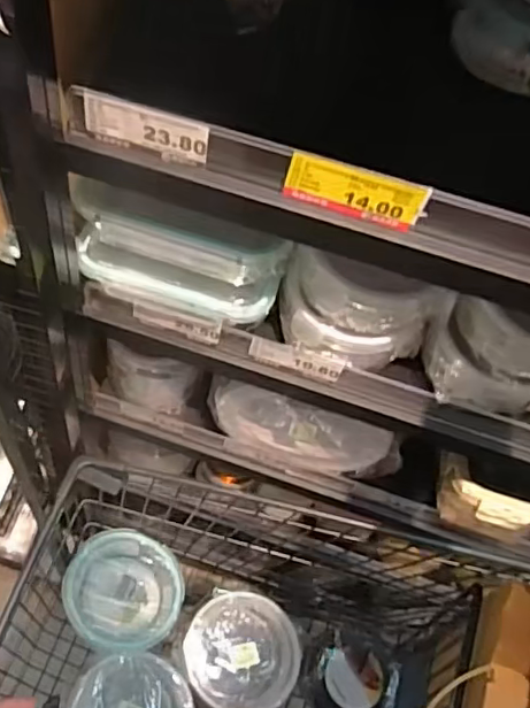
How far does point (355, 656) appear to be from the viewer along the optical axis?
0.958 meters

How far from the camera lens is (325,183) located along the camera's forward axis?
18.67 inches

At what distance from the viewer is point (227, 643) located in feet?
2.999

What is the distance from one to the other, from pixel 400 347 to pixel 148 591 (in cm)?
57.6

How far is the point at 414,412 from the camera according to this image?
0.688 metres

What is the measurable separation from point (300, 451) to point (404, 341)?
0.278 meters

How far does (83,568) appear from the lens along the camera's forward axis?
0.952 m

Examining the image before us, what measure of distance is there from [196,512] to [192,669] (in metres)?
0.249

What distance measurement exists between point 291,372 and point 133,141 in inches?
11.40

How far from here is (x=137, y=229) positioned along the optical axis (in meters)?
0.580

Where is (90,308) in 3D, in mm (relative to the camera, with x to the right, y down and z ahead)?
(-184, -44, 665)

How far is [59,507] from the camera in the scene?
0.742 metres

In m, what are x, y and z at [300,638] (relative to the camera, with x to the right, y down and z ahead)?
(0.048, 0.423, 0.954)

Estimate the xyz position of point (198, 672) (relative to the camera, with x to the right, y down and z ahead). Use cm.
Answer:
(-9.7, 45.4, 88.8)

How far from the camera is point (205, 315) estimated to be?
2.060ft

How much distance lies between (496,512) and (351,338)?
0.311 meters

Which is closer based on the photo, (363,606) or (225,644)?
(225,644)

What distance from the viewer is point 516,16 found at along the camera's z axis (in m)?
0.524

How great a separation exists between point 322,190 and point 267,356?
0.225 meters
